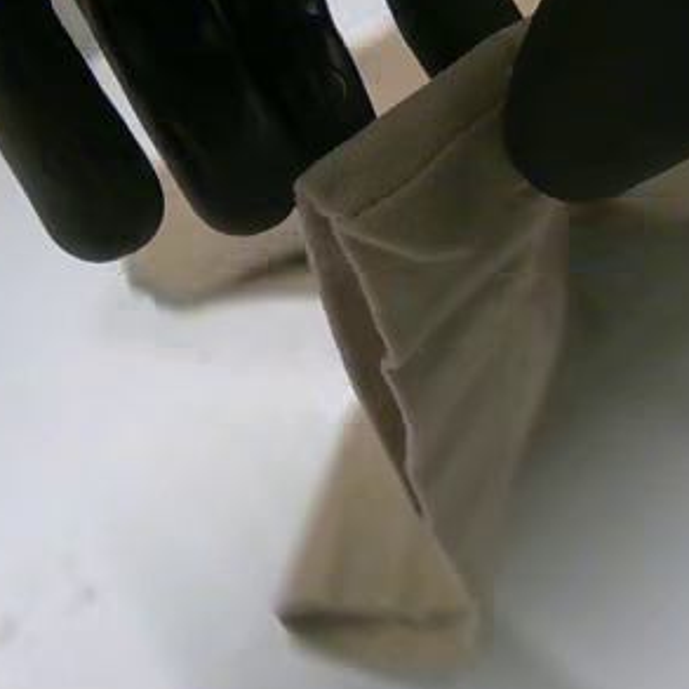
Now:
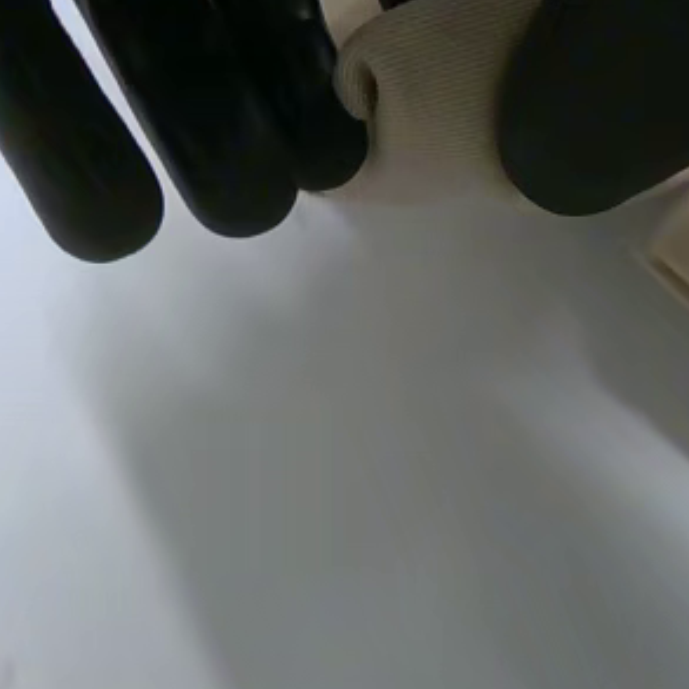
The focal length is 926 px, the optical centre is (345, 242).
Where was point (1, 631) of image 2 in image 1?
[66, 549]
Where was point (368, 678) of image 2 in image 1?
[212, 539]
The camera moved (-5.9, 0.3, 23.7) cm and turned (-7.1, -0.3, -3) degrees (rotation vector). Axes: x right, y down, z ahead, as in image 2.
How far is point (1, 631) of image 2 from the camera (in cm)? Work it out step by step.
Match in image 1: (66, 549)
Lens distortion: small
Without the rotation = (66, 549) rotated by (7.1, 0.3, 3) degrees = (68, 412)
Parallax in y = 412 - 631 = -219 px
Pixels from centre = 412 - 242 = 170 px
Depth = (focal length * move down - pixels from centre * move ahead) / parallax = (926 * 0.3 - 170 * 23.7) / (-219) = (277.8 - 4029) / (-219) = -3751.2 / (-219) = 17.1 cm
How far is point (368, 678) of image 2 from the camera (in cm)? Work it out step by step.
Match in image 1: (212, 539)
Lens distortion: small
Without the rotation = (212, 539) rotated by (7.1, 0.3, 3) degrees = (209, 410)
Parallax in y = 410 - 678 = -268 px
Pixels from centre = 410 - 242 = 168 px
Depth = (focal length * move down - pixels from centre * move ahead) / parallax = (926 * 0.3 - 168 * 23.7) / (-268) = (277.8 - 3981.6) / (-268) = -3703.8 / (-268) = 13.8 cm
